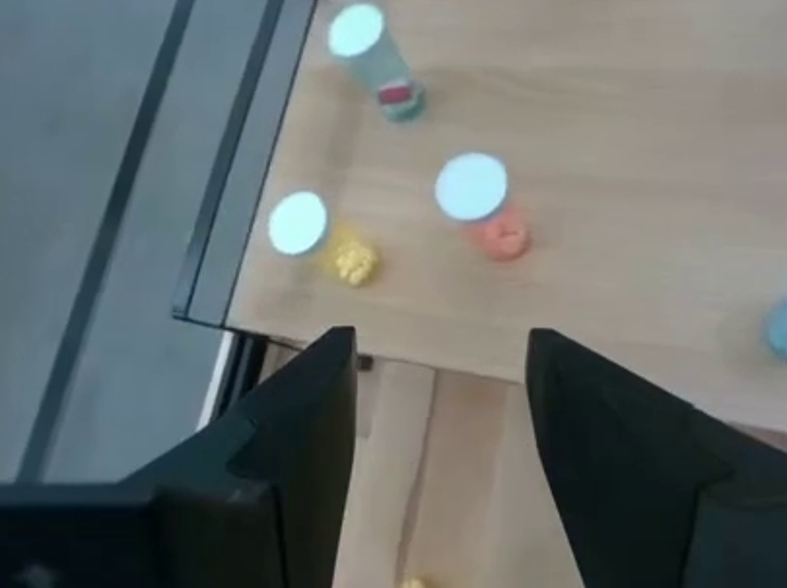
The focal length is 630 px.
If I drag the small yellowish medicine bottle near (313, 237) straight toward the pinkish-orange bottle near (473, 193), which way does it move in the image, left or right? right
Would pushing the pinkish-orange bottle near (473, 193) toward the small yellowish medicine bottle near (313, 237) send it rightward in this image? no
